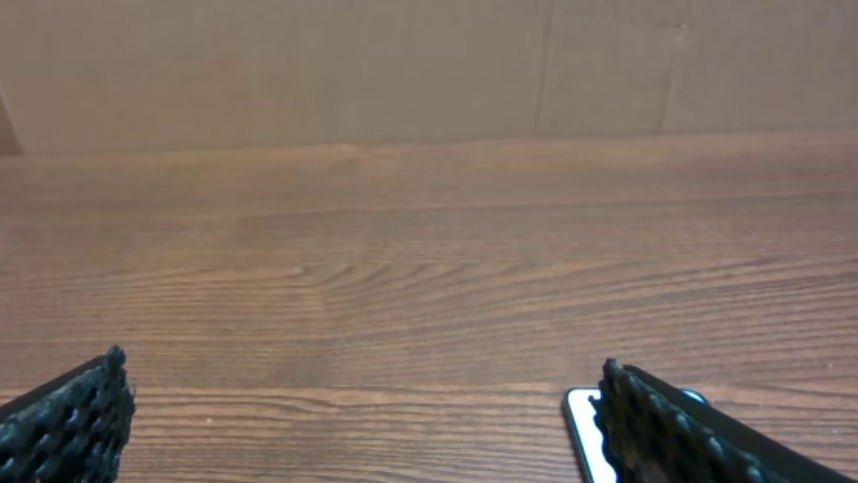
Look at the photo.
Q: Please estimate how far the phone lies ahead of the gripper tips along its pointing axis. [inches]
A: 5.0 in ahead.
Q: Which direction along the image's vertical axis must the gripper shift to point at the phone?
A: Down, in the camera frame.
Q: How far to the side of the end effector does the phone lie, in inches?
A: Roughly 4.6 in to the right for the phone.
